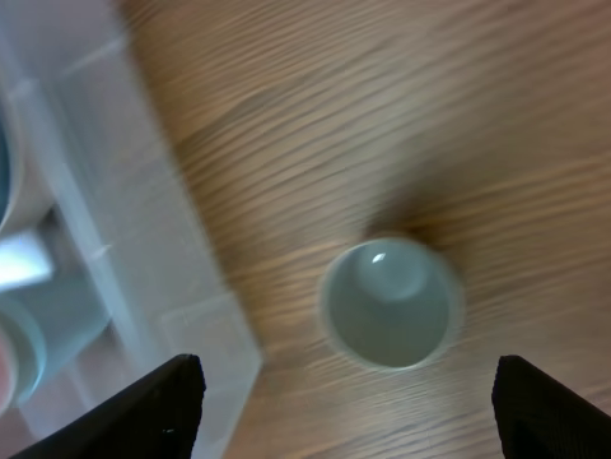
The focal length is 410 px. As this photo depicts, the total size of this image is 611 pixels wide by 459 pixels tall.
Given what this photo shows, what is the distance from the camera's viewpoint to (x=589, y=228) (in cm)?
26.6

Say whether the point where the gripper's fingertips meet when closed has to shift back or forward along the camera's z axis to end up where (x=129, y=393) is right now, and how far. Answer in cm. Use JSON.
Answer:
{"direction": "back", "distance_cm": 1.8}

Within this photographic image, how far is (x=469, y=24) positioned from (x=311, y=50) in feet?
0.353

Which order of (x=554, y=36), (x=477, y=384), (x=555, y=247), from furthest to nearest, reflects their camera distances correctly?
(x=477, y=384)
(x=555, y=247)
(x=554, y=36)

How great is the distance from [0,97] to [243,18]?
0.161 meters

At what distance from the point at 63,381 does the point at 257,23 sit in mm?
359

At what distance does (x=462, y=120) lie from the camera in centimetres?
27.4

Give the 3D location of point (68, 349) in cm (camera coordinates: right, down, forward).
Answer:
(-17.1, 8.7, 31.3)

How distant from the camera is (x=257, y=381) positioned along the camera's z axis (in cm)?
35.1

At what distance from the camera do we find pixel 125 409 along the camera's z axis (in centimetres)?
6.9

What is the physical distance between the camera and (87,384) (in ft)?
1.290

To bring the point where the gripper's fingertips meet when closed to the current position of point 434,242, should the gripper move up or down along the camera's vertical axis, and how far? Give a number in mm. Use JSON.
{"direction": "up", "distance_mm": 25}

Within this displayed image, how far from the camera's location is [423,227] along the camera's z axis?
0.964ft

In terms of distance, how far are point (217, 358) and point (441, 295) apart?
0.641ft

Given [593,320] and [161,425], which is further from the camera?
[593,320]

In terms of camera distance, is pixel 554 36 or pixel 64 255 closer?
pixel 554 36

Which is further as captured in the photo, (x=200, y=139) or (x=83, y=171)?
(x=83, y=171)

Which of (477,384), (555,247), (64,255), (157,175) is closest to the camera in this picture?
(555,247)

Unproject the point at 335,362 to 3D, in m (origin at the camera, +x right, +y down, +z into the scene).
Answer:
(0.025, 0.107, 0.331)

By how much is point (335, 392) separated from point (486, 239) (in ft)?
0.562

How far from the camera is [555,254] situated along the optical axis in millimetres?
275

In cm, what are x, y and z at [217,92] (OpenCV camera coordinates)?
(-6.5, -10.2, 31.3)

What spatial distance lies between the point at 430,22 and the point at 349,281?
0.594 ft

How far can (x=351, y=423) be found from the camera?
338 millimetres

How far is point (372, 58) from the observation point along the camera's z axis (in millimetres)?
281

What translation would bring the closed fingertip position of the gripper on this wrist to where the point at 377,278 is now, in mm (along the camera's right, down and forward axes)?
(45, 1, 204)

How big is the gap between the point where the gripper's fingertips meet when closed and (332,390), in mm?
261
